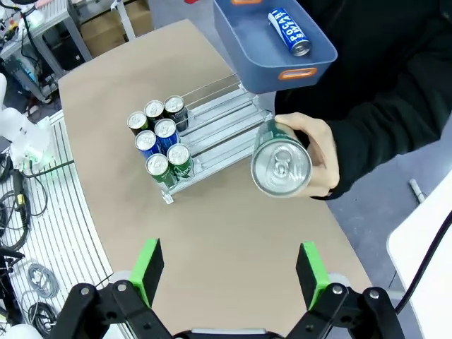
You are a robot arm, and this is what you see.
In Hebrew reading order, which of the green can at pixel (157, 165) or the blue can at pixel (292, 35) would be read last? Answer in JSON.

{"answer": "the green can"}

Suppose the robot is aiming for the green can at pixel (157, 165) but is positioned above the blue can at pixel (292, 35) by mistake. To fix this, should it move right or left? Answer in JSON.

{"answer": "left"}

